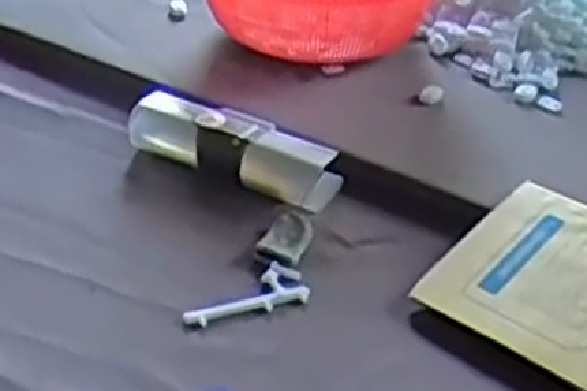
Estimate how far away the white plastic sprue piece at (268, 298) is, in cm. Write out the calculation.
Edges: (182, 320), (308, 287)
Physical span ≈ 7.7 cm
Span in pixels = √((308 − 182)² + (320 − 287)²) = 130 px
Focal length ≈ 1020 px
Distance = focal length × physical span / span in pixels = 1020 × 7.7 / 130 = 60.4 cm
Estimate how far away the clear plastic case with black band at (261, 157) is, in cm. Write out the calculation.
Edges: (132, 109), (341, 185)
Physical span ≈ 15.6 cm
Span in pixels = √((341 − 132)² + (185 − 109)²) = 222 px
Distance = focal length × physical span / span in pixels = 1020 × 15.6 / 222 = 71.7 cm
